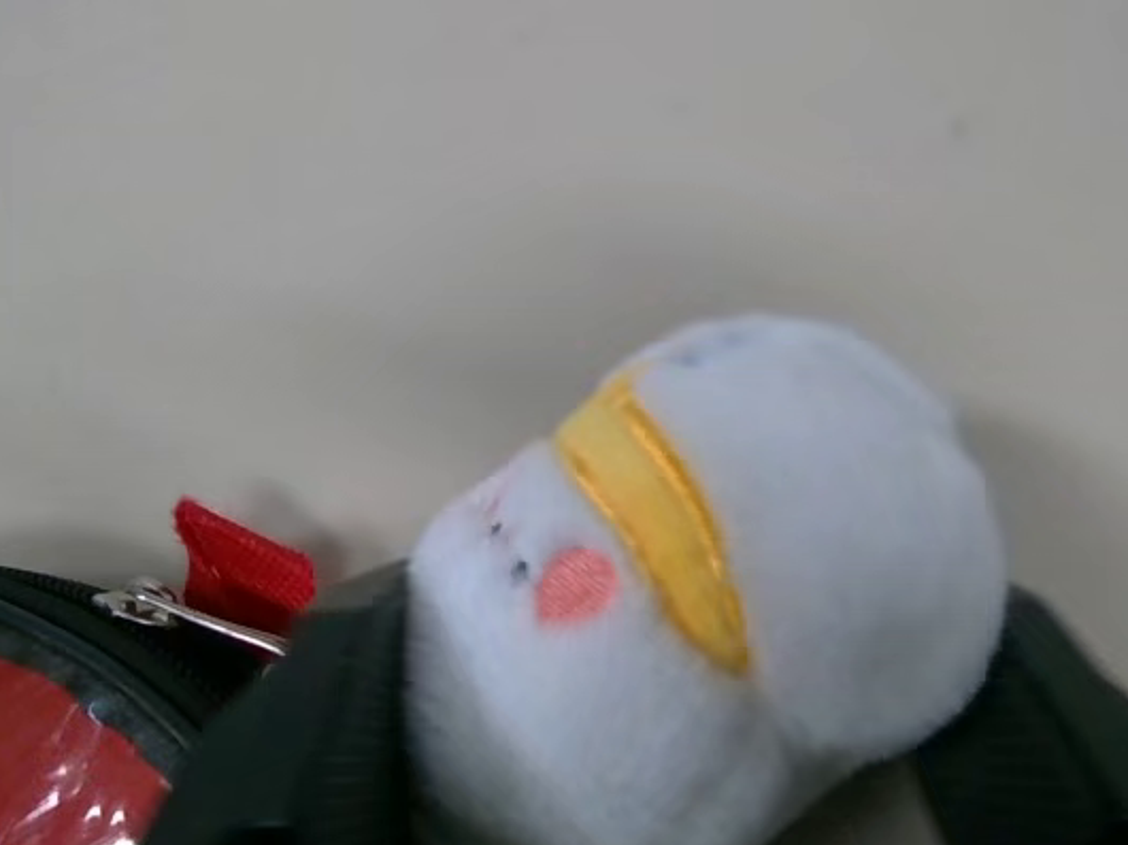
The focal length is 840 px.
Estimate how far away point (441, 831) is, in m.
0.083
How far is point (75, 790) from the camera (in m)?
0.100
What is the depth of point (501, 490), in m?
0.084
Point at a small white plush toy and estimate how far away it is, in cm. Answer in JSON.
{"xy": [716, 607], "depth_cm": 6.8}
